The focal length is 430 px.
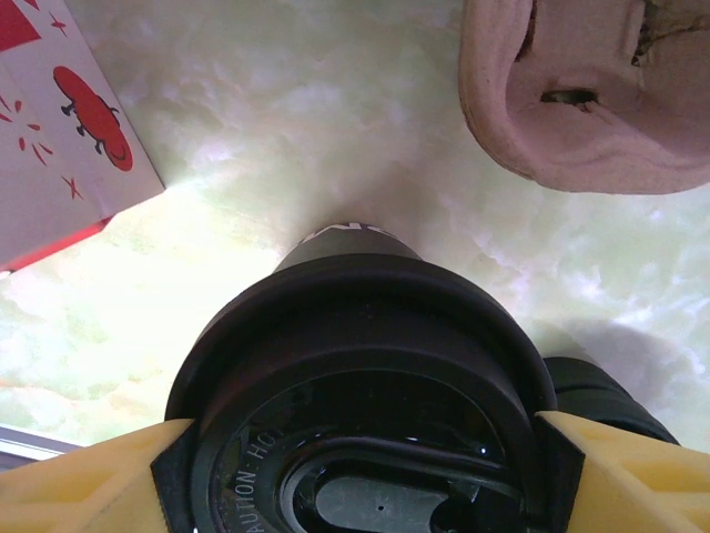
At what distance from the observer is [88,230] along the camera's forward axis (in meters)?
0.128

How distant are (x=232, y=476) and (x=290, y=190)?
0.129 meters

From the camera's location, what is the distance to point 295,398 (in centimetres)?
8.2

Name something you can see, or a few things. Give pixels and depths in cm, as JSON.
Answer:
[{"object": "takeout coffee", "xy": [344, 244], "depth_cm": 14.4}, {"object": "table", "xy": [277, 122], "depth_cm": 18.1}]

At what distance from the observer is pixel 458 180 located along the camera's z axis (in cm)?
19.2

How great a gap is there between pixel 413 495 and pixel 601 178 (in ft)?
0.338

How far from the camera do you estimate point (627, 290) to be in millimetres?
213

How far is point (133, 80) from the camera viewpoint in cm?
17.4

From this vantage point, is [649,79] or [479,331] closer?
[479,331]

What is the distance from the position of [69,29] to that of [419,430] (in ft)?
0.610

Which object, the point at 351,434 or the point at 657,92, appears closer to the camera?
the point at 351,434

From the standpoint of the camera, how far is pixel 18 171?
10.6cm

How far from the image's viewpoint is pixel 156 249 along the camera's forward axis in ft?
0.645

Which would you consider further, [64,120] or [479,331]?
[64,120]

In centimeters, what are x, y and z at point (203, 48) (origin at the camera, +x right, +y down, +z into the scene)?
(-6.2, -8.7, 17.1)

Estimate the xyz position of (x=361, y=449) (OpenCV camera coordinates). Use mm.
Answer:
(1, 35, 83)

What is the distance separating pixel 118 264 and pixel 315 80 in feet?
0.400

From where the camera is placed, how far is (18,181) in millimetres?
105
